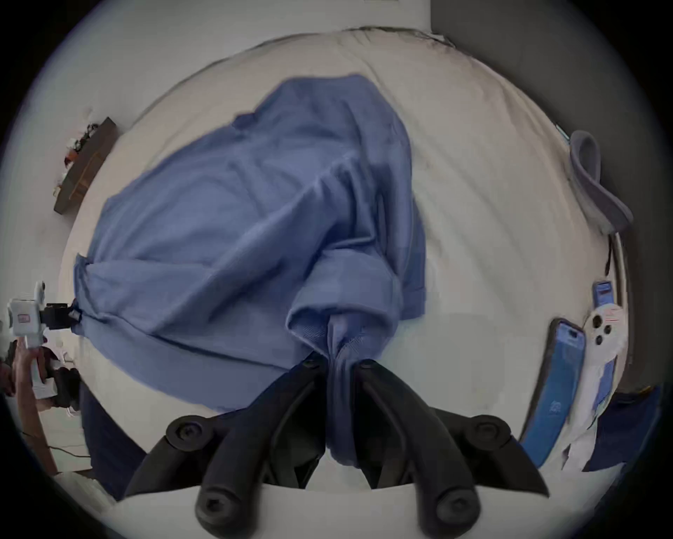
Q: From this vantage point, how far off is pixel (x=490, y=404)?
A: 4.5 in, roughly.
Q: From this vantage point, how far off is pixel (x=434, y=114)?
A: 7.4 in, roughly.
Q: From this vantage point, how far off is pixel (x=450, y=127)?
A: 7.1 in, roughly.
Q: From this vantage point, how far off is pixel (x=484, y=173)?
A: 6.4 in, roughly.
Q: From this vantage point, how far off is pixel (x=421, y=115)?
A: 7.5 in, roughly.
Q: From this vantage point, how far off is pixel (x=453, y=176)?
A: 6.6 in, roughly.
